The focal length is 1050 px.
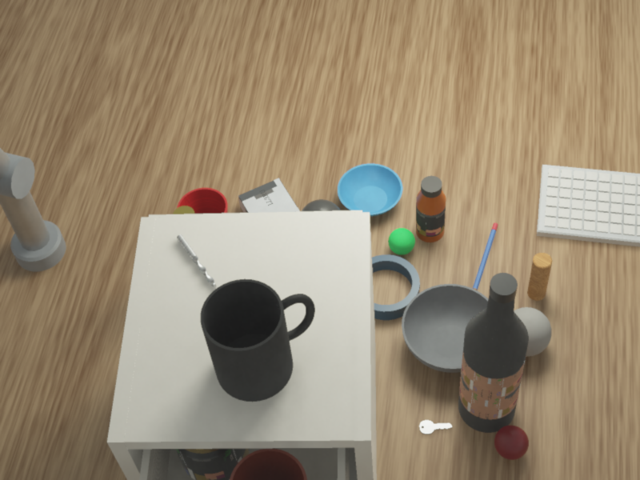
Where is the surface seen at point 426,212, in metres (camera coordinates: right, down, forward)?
(0.153, -0.040, 1.513)

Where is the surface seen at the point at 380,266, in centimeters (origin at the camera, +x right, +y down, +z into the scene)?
(8.9, 3.9, 154.0)

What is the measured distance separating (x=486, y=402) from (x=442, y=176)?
0.445 meters

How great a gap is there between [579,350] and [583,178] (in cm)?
29.1

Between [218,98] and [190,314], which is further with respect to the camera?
[218,98]

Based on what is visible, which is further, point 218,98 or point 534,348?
point 218,98

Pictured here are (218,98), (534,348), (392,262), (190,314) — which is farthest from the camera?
(218,98)

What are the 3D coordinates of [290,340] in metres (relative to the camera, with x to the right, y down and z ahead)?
(-0.032, 0.107, 1.124)

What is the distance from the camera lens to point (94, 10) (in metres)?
1.921

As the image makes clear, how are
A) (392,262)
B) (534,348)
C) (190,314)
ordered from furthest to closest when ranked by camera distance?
1. (392,262)
2. (534,348)
3. (190,314)

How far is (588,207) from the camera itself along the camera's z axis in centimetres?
156.8

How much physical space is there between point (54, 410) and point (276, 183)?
1.547 feet

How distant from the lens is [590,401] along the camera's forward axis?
140.3cm

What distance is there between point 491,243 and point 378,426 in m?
0.337

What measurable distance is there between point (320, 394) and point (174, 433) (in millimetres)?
158

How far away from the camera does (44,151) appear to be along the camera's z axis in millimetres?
1728

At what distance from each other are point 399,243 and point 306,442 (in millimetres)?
509

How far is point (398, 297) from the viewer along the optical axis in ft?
4.982

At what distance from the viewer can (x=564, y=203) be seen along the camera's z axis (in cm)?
157.5

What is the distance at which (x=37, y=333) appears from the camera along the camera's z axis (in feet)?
4.998

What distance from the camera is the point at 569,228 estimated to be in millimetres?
1552

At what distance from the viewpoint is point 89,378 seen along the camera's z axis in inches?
58.05

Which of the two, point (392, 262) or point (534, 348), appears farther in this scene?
point (392, 262)
